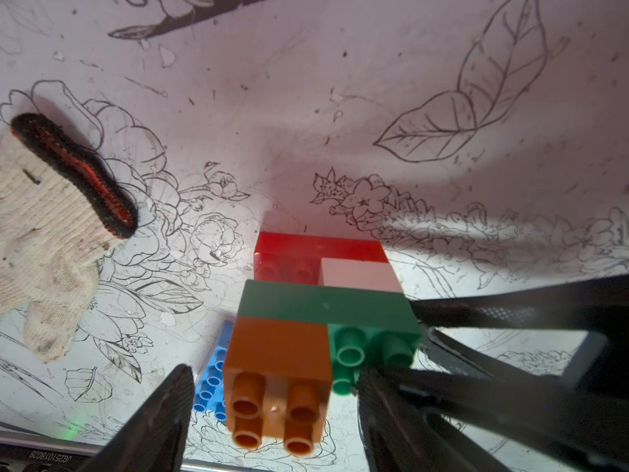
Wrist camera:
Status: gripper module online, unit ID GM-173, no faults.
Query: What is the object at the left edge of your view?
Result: It is a beige knitted glove with a dark and red cuff.
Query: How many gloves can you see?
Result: One glove
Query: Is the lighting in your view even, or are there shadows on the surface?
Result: It isn't even, as there are soft shadows across the patterned surface.
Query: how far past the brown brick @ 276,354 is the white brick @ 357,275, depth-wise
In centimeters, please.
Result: About 3.7 cm
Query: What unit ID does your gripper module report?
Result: GM-173
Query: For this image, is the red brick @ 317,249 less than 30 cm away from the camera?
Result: Yes
